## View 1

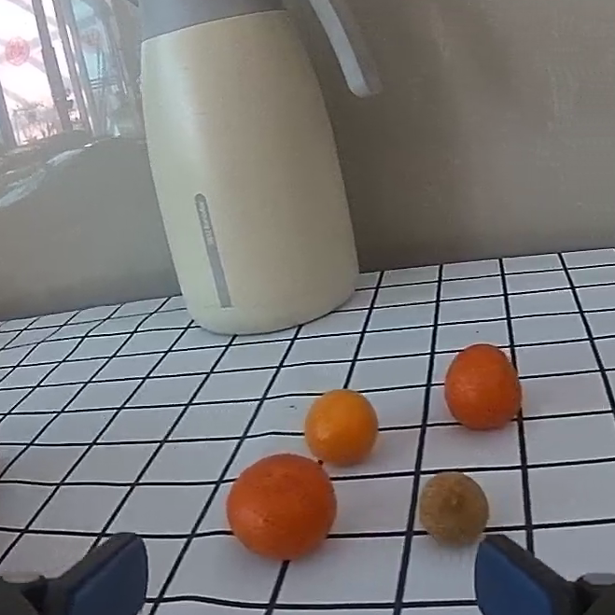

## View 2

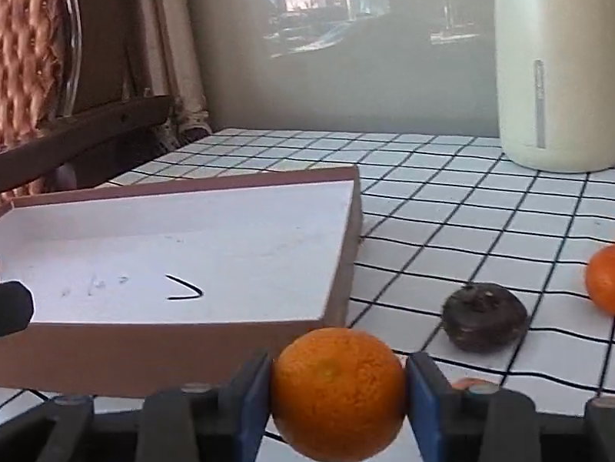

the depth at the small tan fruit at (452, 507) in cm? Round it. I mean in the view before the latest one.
about 24 cm

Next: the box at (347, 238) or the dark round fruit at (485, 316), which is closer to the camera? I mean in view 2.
the dark round fruit

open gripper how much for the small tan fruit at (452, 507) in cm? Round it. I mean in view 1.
about 3 cm

